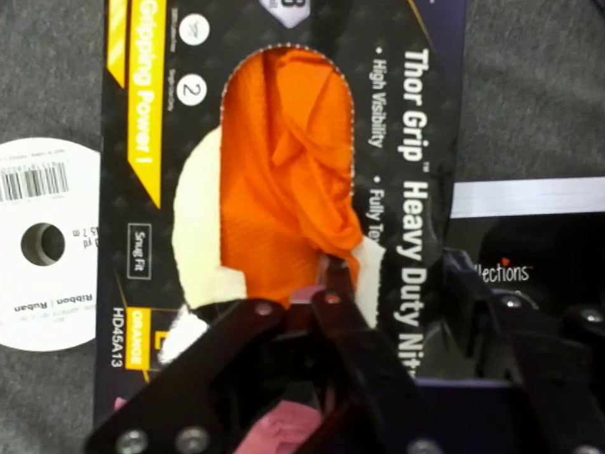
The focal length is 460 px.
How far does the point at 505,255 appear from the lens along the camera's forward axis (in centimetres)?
23.4

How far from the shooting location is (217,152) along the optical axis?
16.0 centimetres

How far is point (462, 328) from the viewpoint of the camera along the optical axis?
14.6 centimetres

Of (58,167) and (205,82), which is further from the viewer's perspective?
(58,167)

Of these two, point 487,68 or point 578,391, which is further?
point 487,68

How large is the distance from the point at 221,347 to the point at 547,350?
70 mm

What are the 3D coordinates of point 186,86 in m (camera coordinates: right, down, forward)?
(-0.039, -0.048, 0.158)

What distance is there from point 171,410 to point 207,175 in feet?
0.30

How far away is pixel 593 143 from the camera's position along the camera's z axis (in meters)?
0.25

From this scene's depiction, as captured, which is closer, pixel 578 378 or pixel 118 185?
pixel 578 378

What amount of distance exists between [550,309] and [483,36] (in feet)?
0.49

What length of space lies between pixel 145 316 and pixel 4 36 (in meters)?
0.18

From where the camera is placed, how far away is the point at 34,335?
0.22 meters

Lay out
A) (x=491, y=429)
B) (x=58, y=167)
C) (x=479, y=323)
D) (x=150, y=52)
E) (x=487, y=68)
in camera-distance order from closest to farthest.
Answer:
(x=491, y=429)
(x=479, y=323)
(x=150, y=52)
(x=58, y=167)
(x=487, y=68)

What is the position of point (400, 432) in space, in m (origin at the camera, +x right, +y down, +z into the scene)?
(0.015, 0.032, 0.072)

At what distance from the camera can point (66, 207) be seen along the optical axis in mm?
221

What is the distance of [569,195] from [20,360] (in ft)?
0.97

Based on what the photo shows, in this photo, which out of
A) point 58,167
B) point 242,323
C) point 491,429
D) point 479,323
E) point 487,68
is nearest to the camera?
point 491,429

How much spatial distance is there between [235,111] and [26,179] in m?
0.13

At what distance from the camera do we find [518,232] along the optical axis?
0.770 ft

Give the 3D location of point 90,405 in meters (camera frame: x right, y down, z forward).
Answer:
(-0.109, 0.092, 0.241)

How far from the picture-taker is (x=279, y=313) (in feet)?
0.39

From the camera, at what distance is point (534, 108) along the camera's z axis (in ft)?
0.81
